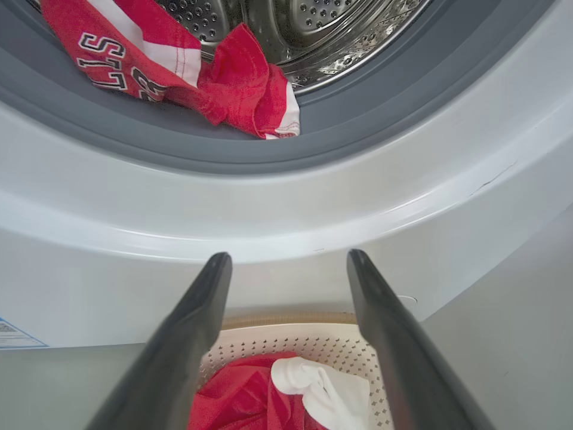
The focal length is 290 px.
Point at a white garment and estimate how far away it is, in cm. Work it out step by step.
Location: (334, 390)
Endpoints: (271, 378), (368, 411)
Size in the image = √((368 − 271)² + (411 − 378)²) = 102 px
True size ≈ 10.3 cm
Depth = focal length × true size / size in the image = 290 × 10.3 / 102 = 29.3 cm
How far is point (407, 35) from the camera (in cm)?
18.7
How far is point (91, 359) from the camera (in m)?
0.383
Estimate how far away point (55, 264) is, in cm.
21.8
